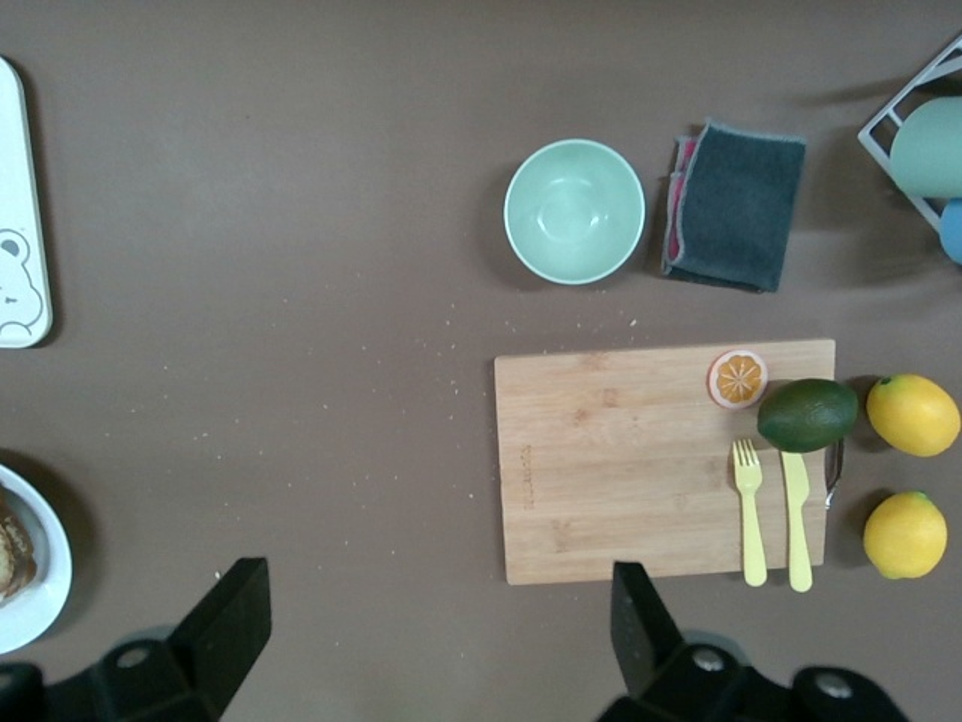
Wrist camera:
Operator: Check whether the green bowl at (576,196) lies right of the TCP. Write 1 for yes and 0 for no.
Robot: 1
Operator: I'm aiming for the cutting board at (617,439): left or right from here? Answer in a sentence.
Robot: The lateral correction needed for the cutting board at (617,439) is to the right.
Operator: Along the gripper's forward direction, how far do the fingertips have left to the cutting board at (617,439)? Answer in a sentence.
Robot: The forward distance from the fingertips along the gripper's pointing direction to the cutting board at (617,439) is 40.2 cm.
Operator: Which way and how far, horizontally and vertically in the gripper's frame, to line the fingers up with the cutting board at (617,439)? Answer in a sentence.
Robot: The alignment correction needed for the cutting board at (617,439) in the gripper's frame is 14.4 cm right and 6.2 cm down.
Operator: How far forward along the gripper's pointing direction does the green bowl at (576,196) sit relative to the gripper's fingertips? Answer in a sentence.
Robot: The remaining forward travel before the fingers are even with the green bowl at (576,196) is 38.3 cm.
